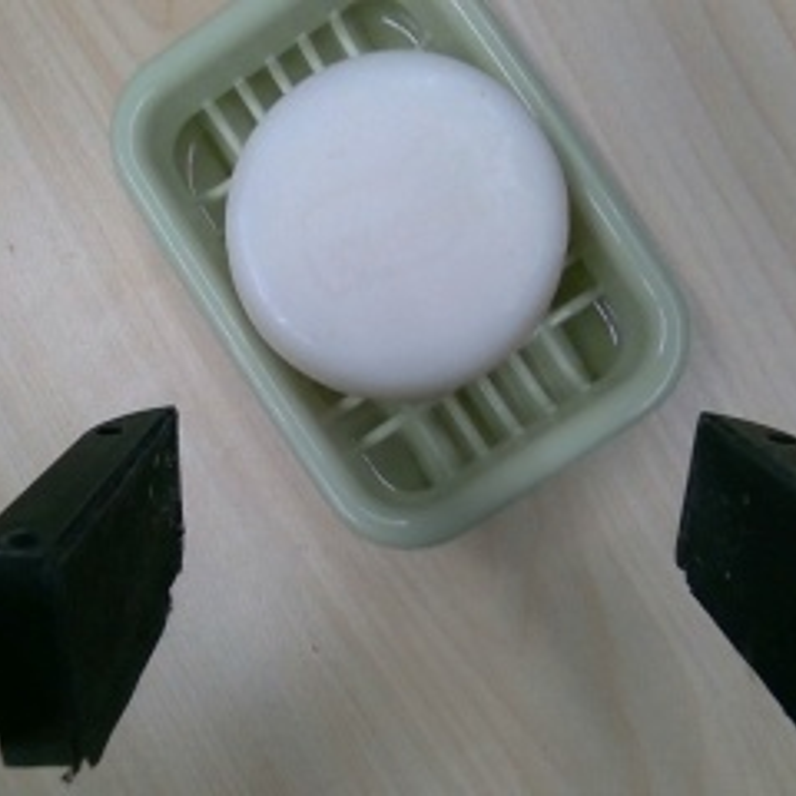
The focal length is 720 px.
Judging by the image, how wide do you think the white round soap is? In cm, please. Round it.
6 cm
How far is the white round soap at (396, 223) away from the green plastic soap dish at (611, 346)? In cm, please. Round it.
7 cm
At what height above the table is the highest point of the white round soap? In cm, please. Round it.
5 cm
